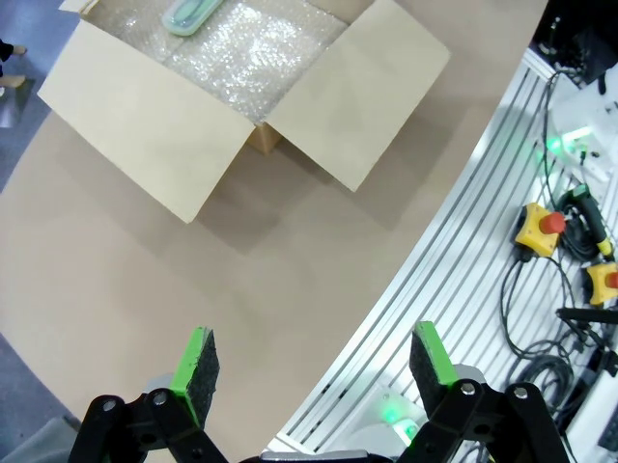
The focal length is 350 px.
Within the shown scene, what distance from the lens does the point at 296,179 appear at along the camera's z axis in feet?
1.462

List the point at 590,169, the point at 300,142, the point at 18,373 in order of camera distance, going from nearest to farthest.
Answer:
the point at 300,142
the point at 590,169
the point at 18,373

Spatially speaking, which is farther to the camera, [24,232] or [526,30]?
[526,30]

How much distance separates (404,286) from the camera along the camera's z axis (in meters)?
0.580

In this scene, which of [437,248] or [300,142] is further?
[437,248]

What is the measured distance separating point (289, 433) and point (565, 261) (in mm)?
648

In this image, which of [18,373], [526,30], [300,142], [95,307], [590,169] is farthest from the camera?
[18,373]

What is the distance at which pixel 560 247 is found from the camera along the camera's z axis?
0.603 meters

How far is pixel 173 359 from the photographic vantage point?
0.419m

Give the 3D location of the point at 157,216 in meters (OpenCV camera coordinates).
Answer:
(-0.199, -0.027, 0.436)

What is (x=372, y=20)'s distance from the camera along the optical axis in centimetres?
35.7

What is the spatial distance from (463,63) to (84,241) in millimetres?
633

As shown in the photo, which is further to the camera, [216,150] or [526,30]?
[526,30]

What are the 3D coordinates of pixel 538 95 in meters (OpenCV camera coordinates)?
(0.530, -0.324, 0.641)

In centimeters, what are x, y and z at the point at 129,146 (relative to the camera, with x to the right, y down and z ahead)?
(-20.5, -10.4, 35.9)

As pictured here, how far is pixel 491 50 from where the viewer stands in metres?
0.478

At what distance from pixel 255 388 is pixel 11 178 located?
0.520 meters

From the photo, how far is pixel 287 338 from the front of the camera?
42.5 cm

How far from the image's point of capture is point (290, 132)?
0.341 metres

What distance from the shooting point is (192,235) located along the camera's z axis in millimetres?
435

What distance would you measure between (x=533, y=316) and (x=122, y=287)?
72.3 centimetres

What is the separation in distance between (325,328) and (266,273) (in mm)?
102

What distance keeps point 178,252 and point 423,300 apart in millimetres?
406
